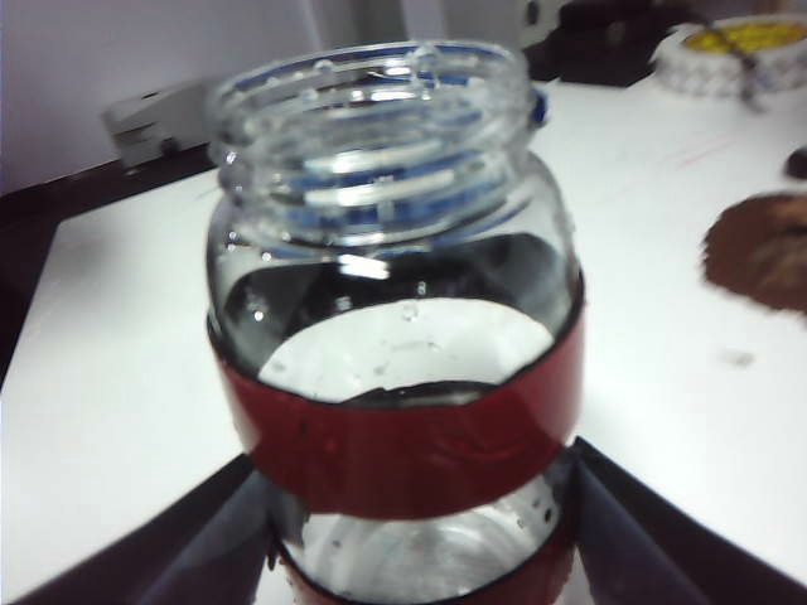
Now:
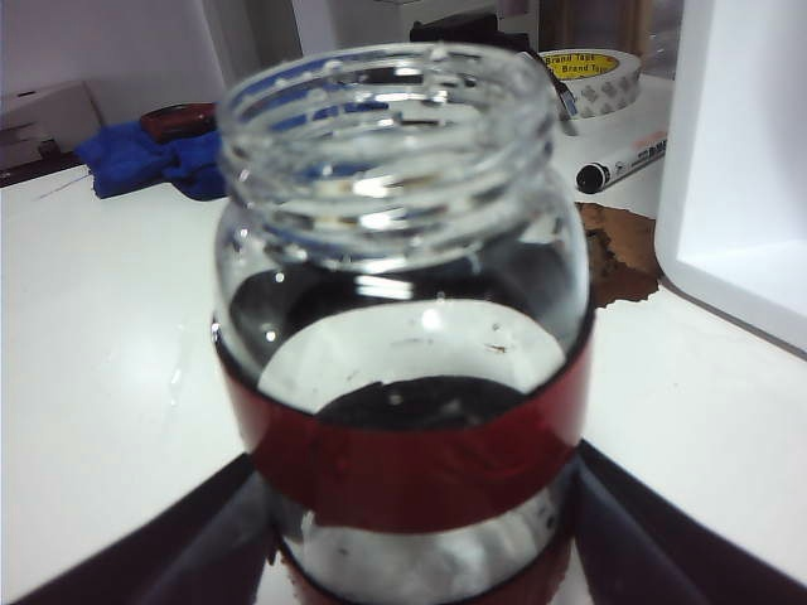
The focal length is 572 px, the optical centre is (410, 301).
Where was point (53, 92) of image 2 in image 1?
[173, 93]
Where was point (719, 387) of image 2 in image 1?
out of view
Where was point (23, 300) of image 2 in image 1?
[207, 296]
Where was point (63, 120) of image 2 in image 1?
[182, 119]
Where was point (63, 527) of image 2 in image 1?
hidden
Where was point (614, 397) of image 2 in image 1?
out of view
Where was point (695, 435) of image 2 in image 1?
out of view
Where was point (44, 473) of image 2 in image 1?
hidden
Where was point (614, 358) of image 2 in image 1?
out of view
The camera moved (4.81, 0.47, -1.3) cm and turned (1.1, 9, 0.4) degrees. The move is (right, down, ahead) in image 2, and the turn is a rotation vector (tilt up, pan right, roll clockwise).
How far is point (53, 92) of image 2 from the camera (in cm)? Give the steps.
Same point in image 1: (173, 93)
Lens distortion: small
With the camera's turn undone = (173, 93) rotated by (-1.1, -9, -0.4) degrees = (60, 91)
Shift in x = 60 − 53 = 7 px, too small to triangulate
Depth by eye ≈ 311.6 cm
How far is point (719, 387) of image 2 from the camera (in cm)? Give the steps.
Same point in image 1: out of view, so can't triangulate
Depth by eye ≈ 20.3 cm
